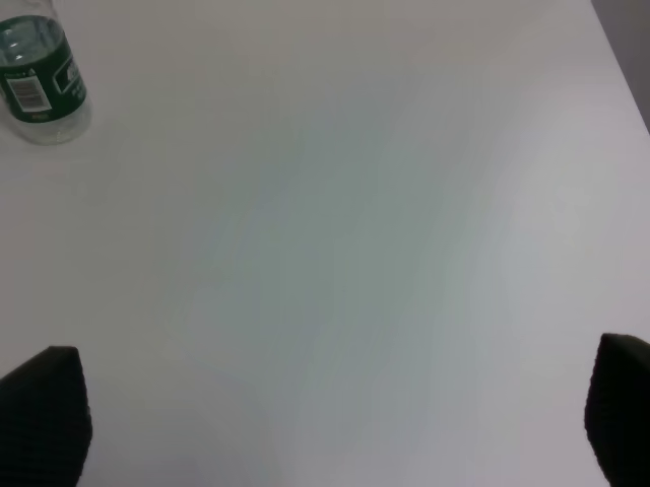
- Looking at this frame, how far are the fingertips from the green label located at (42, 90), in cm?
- 33.9 cm
